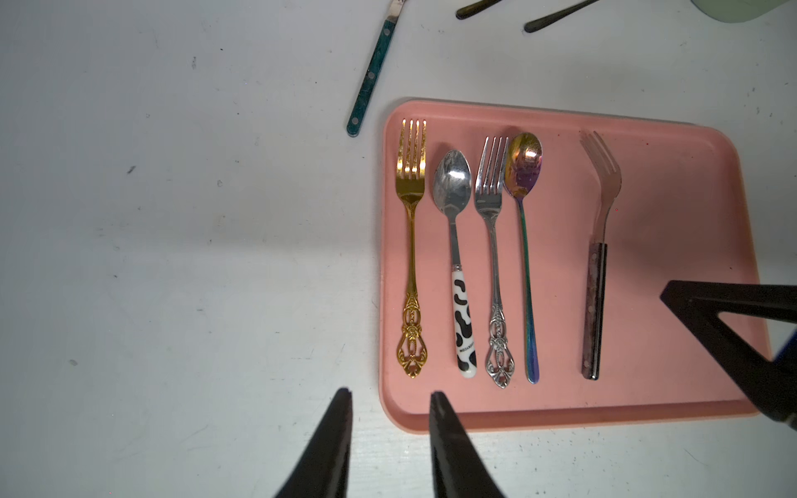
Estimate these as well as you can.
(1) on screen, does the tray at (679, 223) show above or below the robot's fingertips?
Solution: above
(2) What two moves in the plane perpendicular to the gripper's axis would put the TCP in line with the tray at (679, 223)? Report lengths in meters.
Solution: right by 0.295, then down by 0.025
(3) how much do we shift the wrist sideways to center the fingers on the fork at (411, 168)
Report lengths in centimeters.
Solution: right by 1.5
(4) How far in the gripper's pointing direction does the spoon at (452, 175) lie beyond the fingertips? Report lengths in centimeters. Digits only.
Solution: 18.0
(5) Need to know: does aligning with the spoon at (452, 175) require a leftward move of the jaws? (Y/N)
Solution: N
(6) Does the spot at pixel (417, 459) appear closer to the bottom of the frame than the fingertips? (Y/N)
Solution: Y
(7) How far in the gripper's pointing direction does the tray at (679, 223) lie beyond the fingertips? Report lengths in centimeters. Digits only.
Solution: 20.3
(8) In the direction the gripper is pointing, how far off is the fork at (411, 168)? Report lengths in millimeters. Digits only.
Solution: 189
